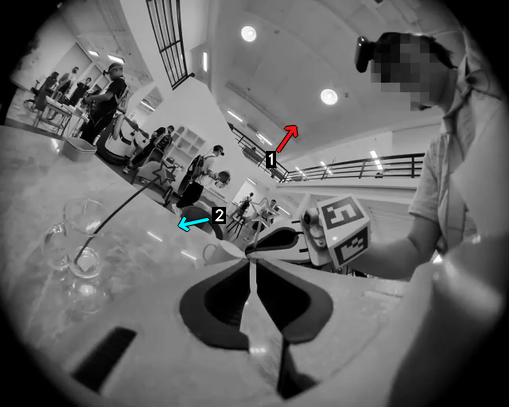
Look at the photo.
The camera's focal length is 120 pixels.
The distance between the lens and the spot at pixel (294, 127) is 5.10 m.
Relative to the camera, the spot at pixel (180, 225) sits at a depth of 0.46 m.
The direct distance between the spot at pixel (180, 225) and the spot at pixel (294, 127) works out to 6.27 m.
